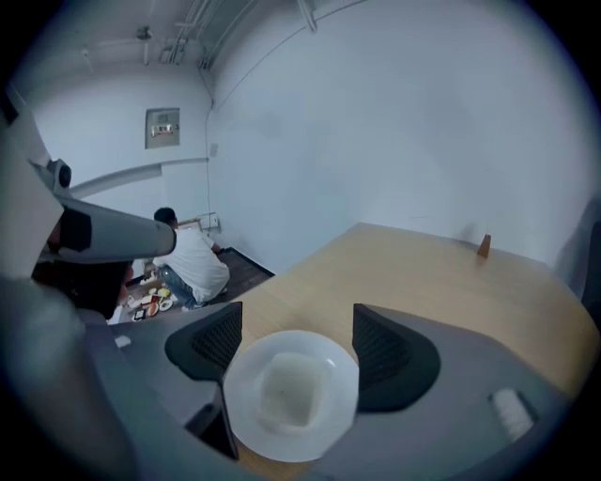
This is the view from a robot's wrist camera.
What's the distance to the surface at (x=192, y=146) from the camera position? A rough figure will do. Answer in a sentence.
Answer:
The z-distance from the camera to the surface at (x=192, y=146) is 1.3 metres.
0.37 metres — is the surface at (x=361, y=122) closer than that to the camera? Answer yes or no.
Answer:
no
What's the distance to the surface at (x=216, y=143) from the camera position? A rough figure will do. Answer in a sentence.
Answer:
The camera sees the surface at (x=216, y=143) at a depth of 1.3 metres.
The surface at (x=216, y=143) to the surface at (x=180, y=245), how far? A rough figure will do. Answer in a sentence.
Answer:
The segment joining the surface at (x=216, y=143) and the surface at (x=180, y=245) has a length of 1.3 metres.
